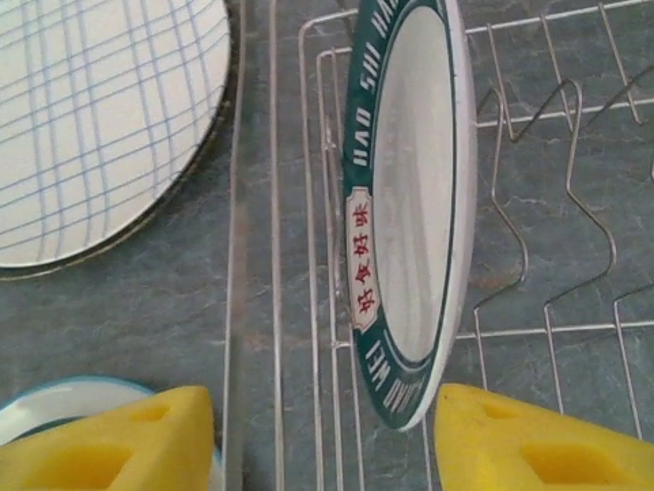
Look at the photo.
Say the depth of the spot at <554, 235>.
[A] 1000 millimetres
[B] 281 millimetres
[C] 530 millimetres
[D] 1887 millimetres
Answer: B
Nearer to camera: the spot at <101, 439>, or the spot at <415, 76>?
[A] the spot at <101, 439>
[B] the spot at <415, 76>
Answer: A
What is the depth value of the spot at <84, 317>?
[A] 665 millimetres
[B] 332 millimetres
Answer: B
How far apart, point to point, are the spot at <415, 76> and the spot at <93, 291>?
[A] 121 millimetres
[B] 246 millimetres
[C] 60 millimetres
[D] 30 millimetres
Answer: B
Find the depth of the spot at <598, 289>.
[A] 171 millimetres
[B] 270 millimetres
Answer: B
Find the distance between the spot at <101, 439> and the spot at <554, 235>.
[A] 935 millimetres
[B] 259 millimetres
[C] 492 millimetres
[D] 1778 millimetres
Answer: B
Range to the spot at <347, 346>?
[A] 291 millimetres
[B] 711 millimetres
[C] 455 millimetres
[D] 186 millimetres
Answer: A
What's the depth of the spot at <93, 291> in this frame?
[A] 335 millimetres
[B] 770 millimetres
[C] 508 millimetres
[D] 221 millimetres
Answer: A
